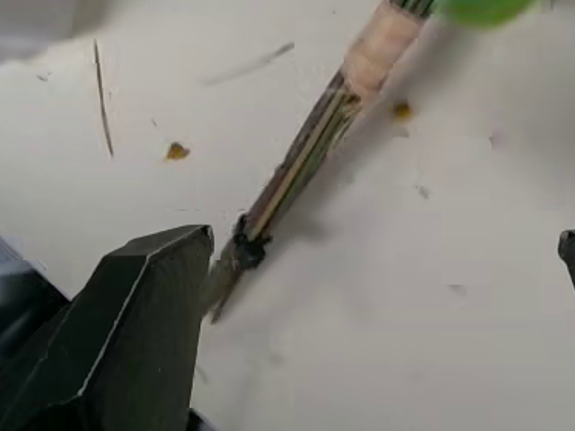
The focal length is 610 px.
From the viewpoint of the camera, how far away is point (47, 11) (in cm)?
21.6

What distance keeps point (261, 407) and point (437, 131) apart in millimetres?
123

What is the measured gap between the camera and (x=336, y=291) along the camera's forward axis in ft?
0.656

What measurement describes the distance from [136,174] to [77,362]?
16.5 cm

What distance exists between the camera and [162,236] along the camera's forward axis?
3.85 inches

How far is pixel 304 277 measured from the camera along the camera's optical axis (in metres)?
0.204

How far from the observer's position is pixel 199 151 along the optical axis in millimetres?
208

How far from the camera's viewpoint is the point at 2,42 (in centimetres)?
20.9

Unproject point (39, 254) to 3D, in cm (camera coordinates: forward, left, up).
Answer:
(25.7, 10.1, -1.6)

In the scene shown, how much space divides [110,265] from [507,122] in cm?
11.9

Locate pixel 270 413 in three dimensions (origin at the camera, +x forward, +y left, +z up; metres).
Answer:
(0.228, 0.006, -0.073)

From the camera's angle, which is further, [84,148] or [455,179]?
[84,148]

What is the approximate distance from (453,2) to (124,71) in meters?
0.123

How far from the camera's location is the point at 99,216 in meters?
0.237

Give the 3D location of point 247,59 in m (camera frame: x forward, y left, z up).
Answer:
(0.190, 0.012, 0.049)

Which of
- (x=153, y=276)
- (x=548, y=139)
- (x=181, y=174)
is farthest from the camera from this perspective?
(x=181, y=174)

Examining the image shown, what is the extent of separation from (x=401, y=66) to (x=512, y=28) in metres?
0.032

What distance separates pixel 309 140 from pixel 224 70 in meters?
0.040

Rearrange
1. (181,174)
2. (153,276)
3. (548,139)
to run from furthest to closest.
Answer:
(181,174)
(548,139)
(153,276)

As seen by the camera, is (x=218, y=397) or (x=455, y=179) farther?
(x=218, y=397)

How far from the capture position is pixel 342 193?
188 mm

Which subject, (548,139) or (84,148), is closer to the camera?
(548,139)

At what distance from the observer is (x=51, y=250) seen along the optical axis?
0.253 metres
